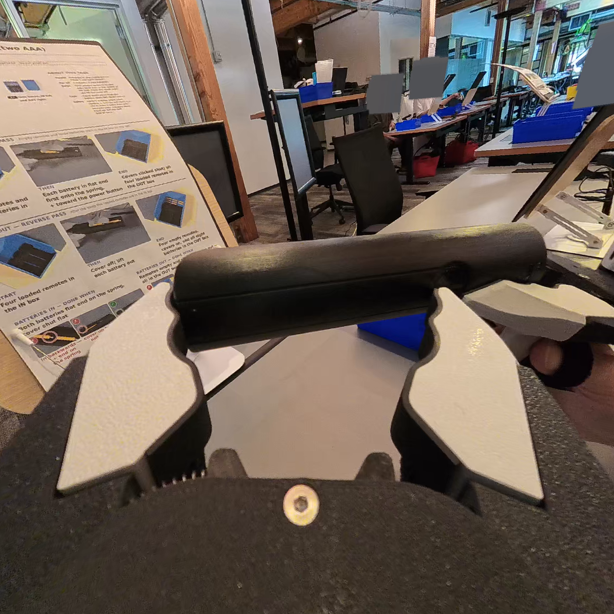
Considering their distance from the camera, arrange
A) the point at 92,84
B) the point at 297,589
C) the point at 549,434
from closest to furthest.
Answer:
the point at 297,589 < the point at 549,434 < the point at 92,84

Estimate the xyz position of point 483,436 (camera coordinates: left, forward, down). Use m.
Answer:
(-0.039, 0.066, 0.028)

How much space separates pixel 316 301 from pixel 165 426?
0.071 meters

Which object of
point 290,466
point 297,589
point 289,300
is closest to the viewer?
point 297,589

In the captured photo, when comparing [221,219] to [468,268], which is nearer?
[468,268]

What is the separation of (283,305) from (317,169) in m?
3.488

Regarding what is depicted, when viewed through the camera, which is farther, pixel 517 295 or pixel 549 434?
pixel 517 295

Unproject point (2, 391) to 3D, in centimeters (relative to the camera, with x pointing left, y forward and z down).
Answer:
(32.1, 31.2, 8.8)

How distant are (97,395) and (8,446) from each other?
17 millimetres

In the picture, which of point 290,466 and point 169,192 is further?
point 169,192

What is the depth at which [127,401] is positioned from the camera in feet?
0.232

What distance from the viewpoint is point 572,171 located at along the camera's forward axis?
701 millimetres

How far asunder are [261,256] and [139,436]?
73 mm

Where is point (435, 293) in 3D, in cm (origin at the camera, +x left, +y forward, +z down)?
(-5.0, 11.5, -0.5)

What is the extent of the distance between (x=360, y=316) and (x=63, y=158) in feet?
1.425

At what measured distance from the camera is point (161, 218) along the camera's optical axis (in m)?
0.416

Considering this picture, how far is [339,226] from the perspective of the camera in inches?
126.41

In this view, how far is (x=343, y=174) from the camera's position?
1344 mm

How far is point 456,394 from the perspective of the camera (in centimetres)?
7.5

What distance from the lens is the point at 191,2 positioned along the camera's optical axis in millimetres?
2270

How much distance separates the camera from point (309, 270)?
118 millimetres

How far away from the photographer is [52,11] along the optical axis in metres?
2.785

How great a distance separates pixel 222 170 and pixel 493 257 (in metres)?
1.016
